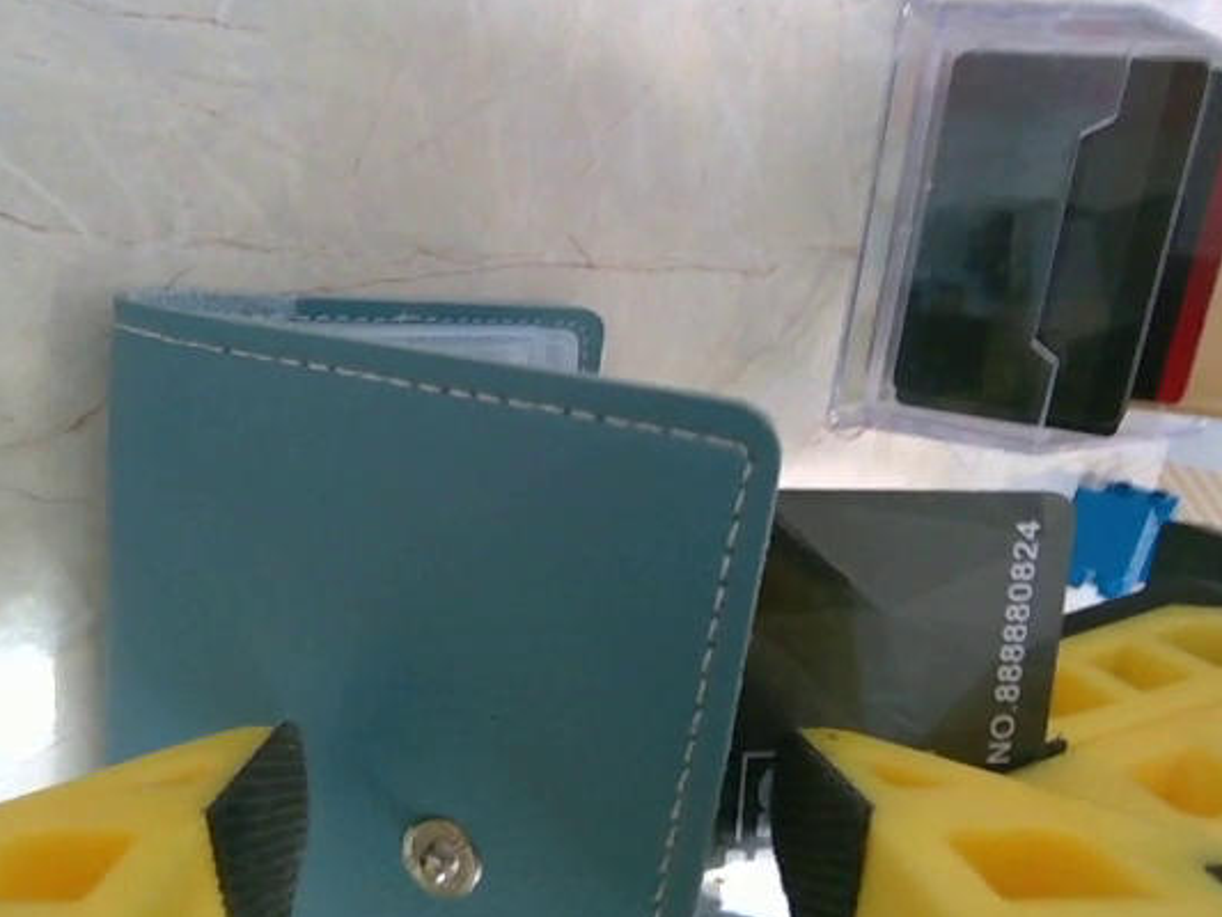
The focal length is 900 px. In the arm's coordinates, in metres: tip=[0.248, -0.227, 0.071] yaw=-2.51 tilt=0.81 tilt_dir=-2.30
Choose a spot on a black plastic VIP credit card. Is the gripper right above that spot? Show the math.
Black plastic VIP credit card: pixel (909, 610)
Where the gripper would land: (540, 776)
Error right in the picture ≈ 0.029 m
Error up in the picture ≈ 0.017 m
Picture right, in the arm's axes = (cos(yaw), sin(yaw)) = (cos(-2.51), sin(-2.51)) = (-0.807, -0.590)
Picture up, in the arm's axes = (-sin(yaw), cos(yaw)) = (0.590, -0.807)
Move = error right * picture right + error up * picture up = 0.029 * (-0.807, -0.590) + 0.017 * (0.590, -0.807) = (-0.013, -0.031) m
New position = tip + move = (0.248, -0.227) + (-0.013, -0.031) = (0.235, -0.258) m
Length of the move = sqrt((-0.013)^2 + (-0.031)^2) = 0.034 m
Lined up (within 0.02 m)? 0.034 >= 0.02, so no
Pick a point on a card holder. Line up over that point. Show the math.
Card holder: pixel (404, 546)
Where the gripper would land: (540, 776)
Error right in the picture ≈ -0.008 m
Error up in the picture ≈ 0.025 m
Picture right, in the arm's axes = (cos(yaw), sin(yaw)) = (cos(-2.51), sin(-2.51)) = (-0.807, -0.590)
Picture up, in the arm's axes = (-sin(yaw), cos(yaw)) = (0.590, -0.807)
Move = error right * picture right + error up * picture up = -0.008 * (-0.807, -0.590) + 0.025 * (0.590, -0.807) = (0.021, -0.015) m
New position = tip + move = (0.248, -0.227) + (0.021, -0.015) = (0.269, -0.242) m
Length of the move = sqrt(0.021^2 + (-0.015)^2) = 0.026 m
Lined up already (within 0.02 m)? 0.026 >= 0.02, so no
